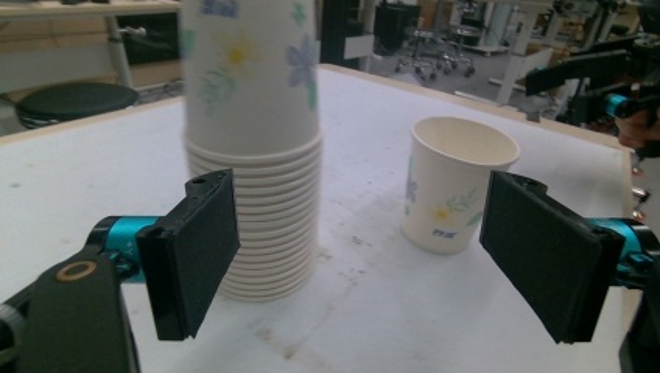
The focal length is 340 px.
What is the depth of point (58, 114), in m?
0.913
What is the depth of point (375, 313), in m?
0.199
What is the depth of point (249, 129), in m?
0.145
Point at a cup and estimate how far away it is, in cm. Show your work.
Pixel: (470, 143)
Edge pixels: (454, 252), (467, 119)
Span in pixels = √((467 - 454)² + (252 - 119)²) = 134 px
Physical span ≈ 9.8 cm
Depth = focal length · physical span / span in pixels = 340 · 9.8 / 134 = 24.9 cm
